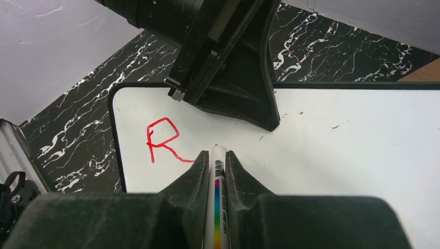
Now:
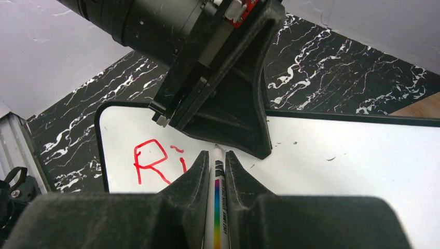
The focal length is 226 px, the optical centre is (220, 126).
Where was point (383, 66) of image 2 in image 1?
[370, 45]
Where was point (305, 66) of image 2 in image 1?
[295, 51]
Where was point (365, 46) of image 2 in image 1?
[351, 27]
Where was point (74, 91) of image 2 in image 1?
[65, 93]
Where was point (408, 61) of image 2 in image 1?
[393, 39]
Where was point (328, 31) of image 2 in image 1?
[314, 15]
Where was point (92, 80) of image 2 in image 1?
[83, 80]
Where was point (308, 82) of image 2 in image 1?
[299, 66]
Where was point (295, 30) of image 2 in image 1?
[282, 16]
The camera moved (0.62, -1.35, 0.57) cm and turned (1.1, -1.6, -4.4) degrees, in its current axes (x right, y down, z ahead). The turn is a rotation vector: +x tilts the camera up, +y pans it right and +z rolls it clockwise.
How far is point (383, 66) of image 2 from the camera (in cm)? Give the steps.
In image 1: (370, 45)
Lens distortion: small
Without the rotation = (370, 45) rotated by (-1.1, 1.6, 4.4) degrees = (384, 60)
Shift in y = 60 − 66 = -6 px, too small to triangulate
Depth by eye ≈ 47.5 cm
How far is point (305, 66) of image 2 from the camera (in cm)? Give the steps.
In image 1: (295, 51)
Lens distortion: small
Without the rotation = (295, 51) rotated by (-1.1, 1.6, 4.4) degrees = (307, 61)
Shift in y = 61 − 66 = -5 px, too small to triangulate
Depth by eye ≈ 50.8 cm
